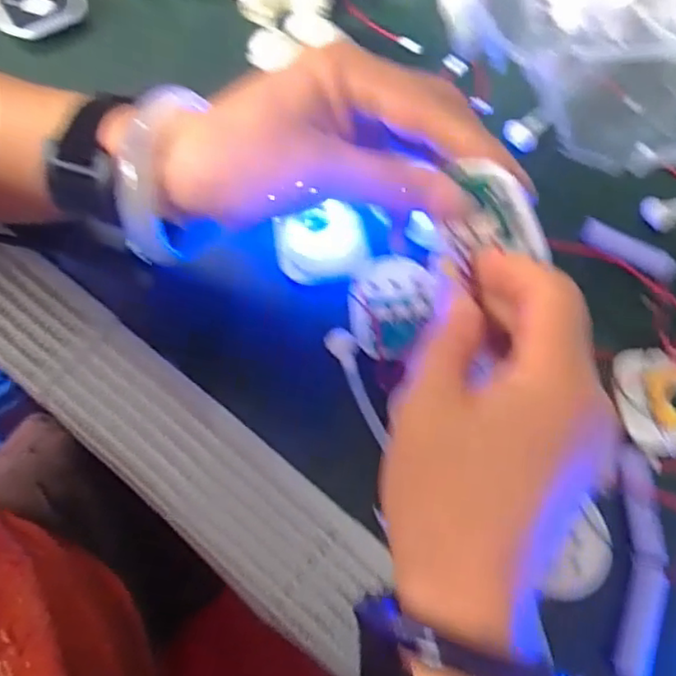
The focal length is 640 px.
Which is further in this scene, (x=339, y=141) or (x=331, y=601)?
(x=331, y=601)

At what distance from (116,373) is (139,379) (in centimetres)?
1.3

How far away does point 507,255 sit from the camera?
0.232 meters

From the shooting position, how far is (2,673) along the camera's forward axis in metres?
0.280

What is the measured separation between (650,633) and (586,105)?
0.300 meters

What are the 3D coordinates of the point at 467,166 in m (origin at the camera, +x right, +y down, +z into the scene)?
(0.047, -0.062, 0.227)

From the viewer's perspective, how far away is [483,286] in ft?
0.789

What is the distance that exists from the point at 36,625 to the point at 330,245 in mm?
229

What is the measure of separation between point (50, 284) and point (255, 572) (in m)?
0.190

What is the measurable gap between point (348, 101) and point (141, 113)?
9.1cm

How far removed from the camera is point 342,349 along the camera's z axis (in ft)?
1.106

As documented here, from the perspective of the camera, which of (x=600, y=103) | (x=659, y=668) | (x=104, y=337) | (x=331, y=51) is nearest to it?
(x=331, y=51)

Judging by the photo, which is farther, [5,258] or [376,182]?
[5,258]

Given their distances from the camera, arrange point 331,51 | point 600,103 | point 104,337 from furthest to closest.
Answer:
point 600,103
point 104,337
point 331,51

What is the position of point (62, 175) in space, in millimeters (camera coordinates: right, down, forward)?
(-115, -68, 277)

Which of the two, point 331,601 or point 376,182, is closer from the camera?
point 376,182

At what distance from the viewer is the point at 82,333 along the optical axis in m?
0.350

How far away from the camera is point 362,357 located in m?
0.342

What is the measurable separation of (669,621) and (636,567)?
3.2 centimetres

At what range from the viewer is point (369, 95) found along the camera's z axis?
0.231 metres

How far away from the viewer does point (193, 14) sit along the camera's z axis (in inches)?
18.62

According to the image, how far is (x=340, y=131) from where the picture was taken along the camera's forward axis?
9.27 inches

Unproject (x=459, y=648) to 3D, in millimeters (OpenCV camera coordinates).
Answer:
(34, 87, 180)
